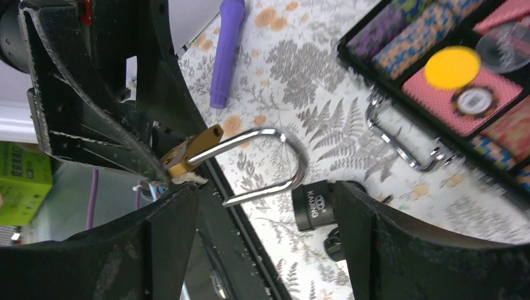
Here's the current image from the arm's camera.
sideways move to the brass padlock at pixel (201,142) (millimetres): 49 to the left
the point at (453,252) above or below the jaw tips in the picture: below
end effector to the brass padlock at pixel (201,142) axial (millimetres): 54
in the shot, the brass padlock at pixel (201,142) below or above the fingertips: above
